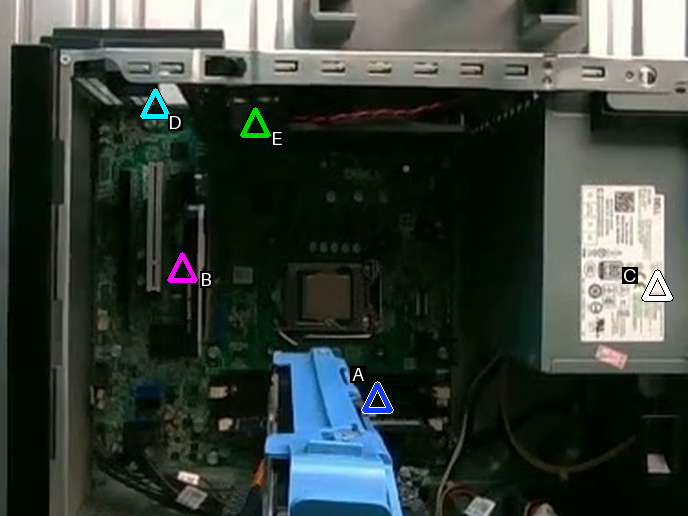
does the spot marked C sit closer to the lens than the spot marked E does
Yes
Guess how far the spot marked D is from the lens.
47.1 centimetres
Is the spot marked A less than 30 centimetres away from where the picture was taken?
No
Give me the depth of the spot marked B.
48.4 centimetres
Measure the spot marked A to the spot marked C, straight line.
19.9 centimetres
